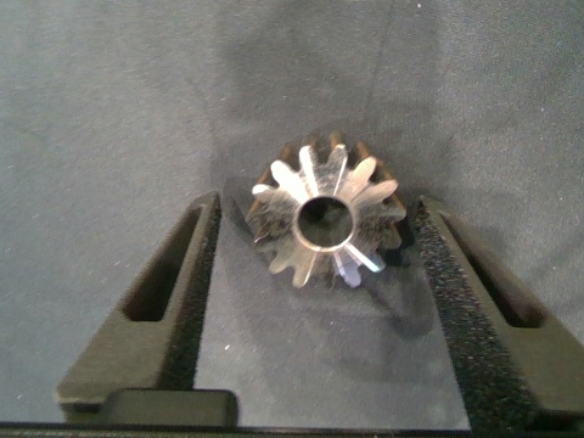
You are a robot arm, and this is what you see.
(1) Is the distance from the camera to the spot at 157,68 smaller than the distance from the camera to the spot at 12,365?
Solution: Yes.
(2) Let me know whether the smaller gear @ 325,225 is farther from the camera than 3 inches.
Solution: Yes.
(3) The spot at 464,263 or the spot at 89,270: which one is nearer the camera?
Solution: The spot at 464,263.
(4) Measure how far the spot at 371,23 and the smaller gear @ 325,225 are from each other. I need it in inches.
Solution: 2.4 inches.
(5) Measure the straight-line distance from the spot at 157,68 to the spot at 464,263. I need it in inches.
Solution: 4.1 inches.
